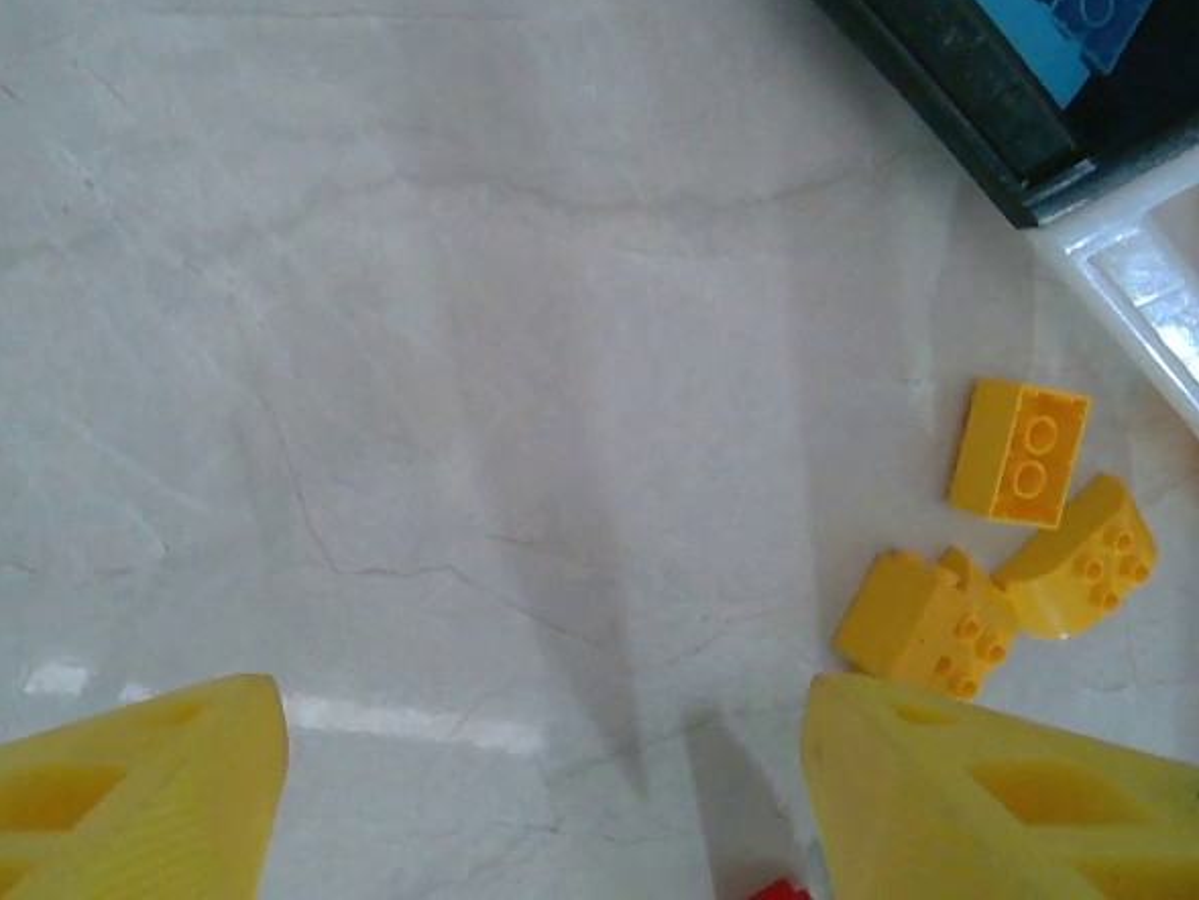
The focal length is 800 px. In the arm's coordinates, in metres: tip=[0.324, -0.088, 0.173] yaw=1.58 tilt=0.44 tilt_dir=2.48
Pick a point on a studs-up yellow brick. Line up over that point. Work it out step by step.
Studs-up yellow brick: pixel (1022, 436)
Spot straight below the gripper: (393, 476)
Offset right in the picture ≈ 0.212 m
Offset up in the picture ≈ 0.006 m
Picture right, in the arm's axes = (cos(yaw), sin(yaw)) = (cos(1.58), sin(1.58)) = (-0.009, 1.000)
Picture up, in the arm's axes = (-sin(yaw), cos(yaw)) = (-1.000, -0.009)
Move = offset right * picture right + offset up * picture up = 0.212 * (-0.009, 1.000) + 0.006 * (-1.000, -0.009) = (-0.008, 0.212) m
New position = tip + move = (0.324, -0.088) + (-0.008, 0.212) = (0.316, 0.124) m
Distance to move = sqrt((-0.008)^2 + 0.212^2) = 0.212 m
Lined up to begin with (within 0.02 m)? 0.212 >= 0.02, so no
